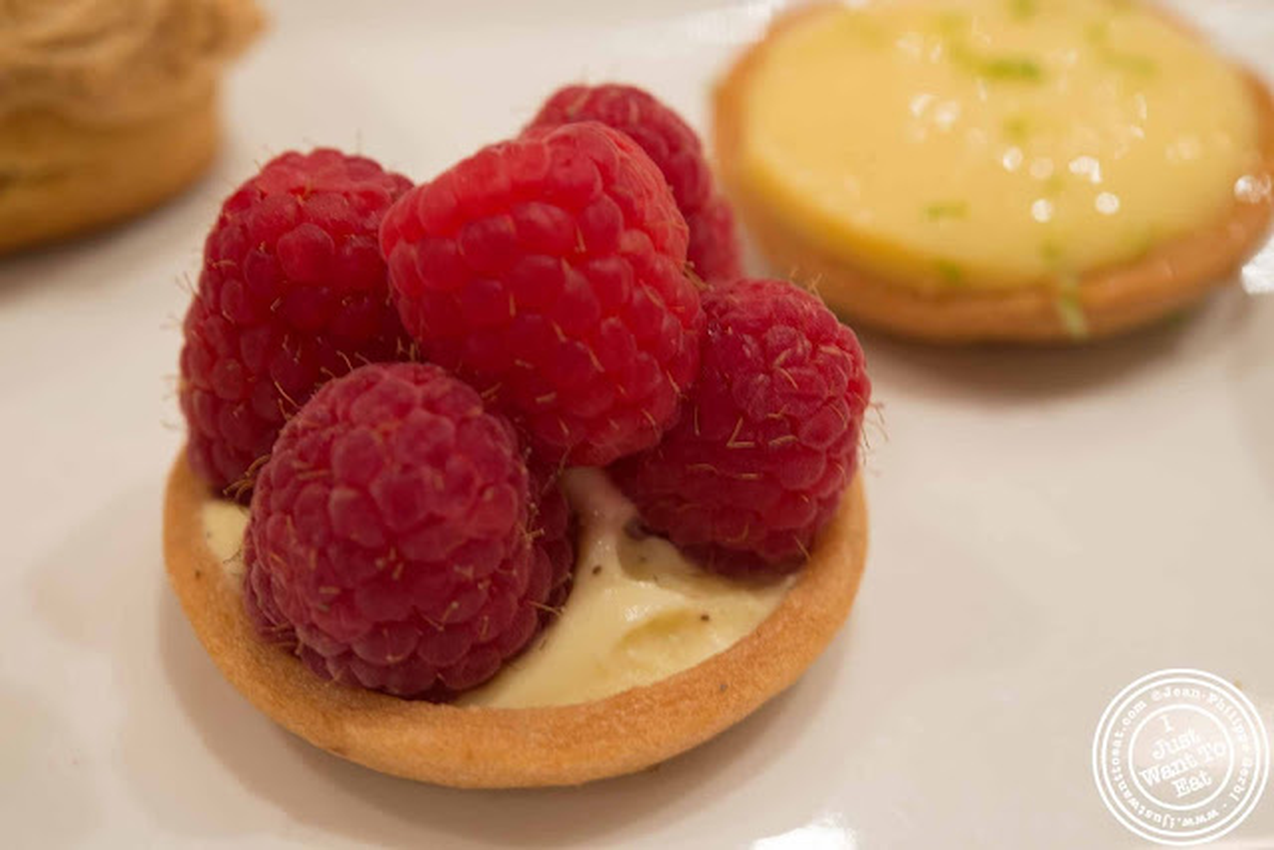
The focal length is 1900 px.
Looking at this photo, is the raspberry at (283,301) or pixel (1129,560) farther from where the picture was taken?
pixel (1129,560)
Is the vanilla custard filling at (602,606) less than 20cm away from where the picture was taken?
yep
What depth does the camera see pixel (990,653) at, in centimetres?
approx. 15.1cm
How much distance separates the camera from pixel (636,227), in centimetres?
approx. 12.8cm
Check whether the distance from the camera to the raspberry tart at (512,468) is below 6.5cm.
nope
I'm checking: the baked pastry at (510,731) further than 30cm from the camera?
nope
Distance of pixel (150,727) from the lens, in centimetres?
approx. 14.4cm
